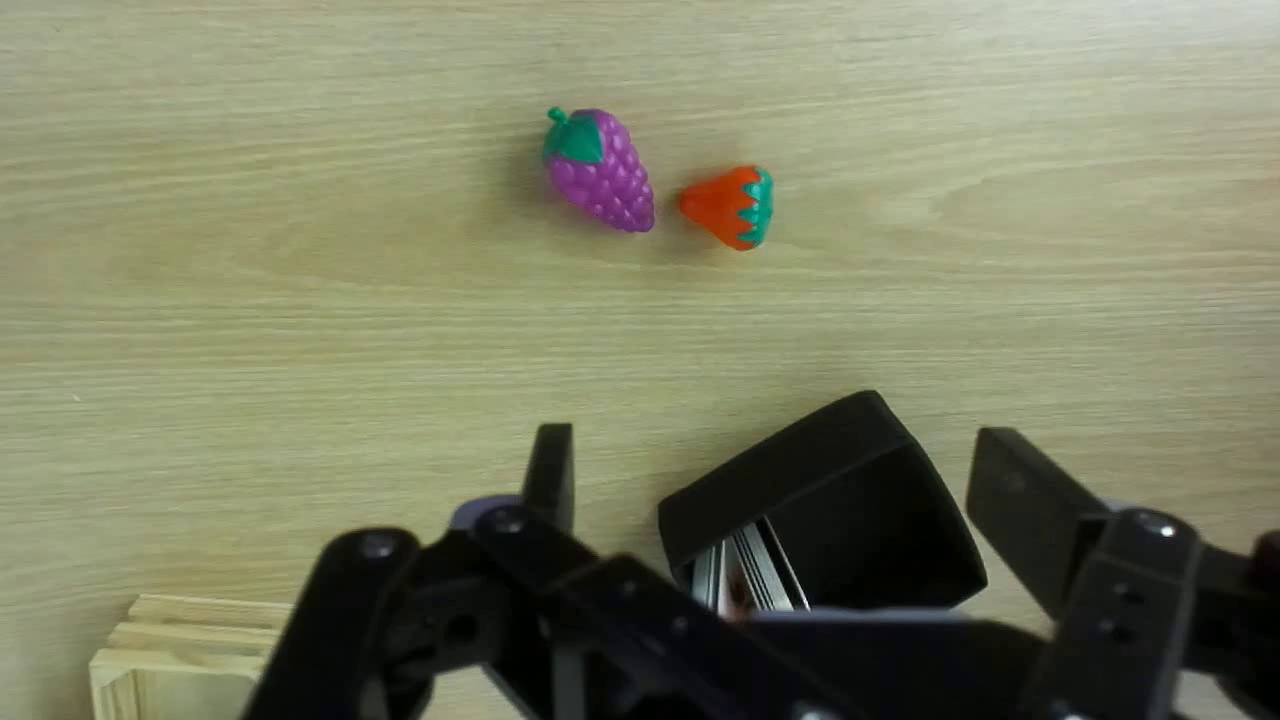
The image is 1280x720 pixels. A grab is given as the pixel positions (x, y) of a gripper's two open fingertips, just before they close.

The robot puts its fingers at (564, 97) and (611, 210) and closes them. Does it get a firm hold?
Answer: No

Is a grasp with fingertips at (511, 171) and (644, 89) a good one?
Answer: Yes

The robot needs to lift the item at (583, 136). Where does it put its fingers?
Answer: [[542, 197], [654, 144]]

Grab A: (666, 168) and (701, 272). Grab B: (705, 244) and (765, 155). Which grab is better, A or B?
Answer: B

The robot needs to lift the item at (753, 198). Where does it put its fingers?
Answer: [[708, 156], [750, 253]]

